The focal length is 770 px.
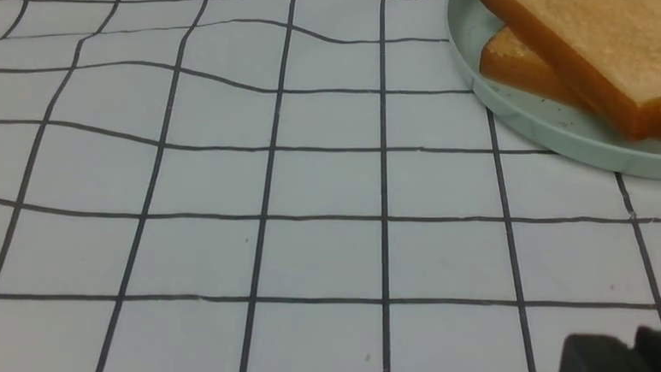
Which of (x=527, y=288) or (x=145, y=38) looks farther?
(x=145, y=38)

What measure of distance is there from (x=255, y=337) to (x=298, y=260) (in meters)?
0.04

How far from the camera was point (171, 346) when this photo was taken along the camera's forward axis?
26.0 cm

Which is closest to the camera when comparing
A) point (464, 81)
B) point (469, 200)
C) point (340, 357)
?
point (340, 357)

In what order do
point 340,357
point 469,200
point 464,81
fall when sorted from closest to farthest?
point 340,357, point 469,200, point 464,81

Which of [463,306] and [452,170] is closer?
[463,306]

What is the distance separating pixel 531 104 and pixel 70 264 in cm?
20.6

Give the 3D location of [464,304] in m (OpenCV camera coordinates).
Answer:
(0.047, 0.042, 0.273)

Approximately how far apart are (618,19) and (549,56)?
3.4 centimetres

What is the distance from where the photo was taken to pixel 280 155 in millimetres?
326

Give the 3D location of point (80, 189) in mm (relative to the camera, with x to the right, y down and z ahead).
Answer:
(-100, 1, 310)

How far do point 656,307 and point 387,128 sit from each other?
13.0cm

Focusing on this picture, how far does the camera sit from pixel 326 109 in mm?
348

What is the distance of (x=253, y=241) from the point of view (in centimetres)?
29.4

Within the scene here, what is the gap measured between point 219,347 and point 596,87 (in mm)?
180

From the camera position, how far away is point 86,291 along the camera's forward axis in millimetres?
277

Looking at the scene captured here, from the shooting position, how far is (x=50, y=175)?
314 mm

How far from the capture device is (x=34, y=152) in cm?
32.2

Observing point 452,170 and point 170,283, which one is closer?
point 170,283

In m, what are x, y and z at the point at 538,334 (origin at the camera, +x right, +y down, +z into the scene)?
(0.071, 0.051, 0.264)

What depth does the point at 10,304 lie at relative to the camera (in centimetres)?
27.3

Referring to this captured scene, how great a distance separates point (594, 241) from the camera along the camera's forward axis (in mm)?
294

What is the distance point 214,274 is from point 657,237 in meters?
0.17
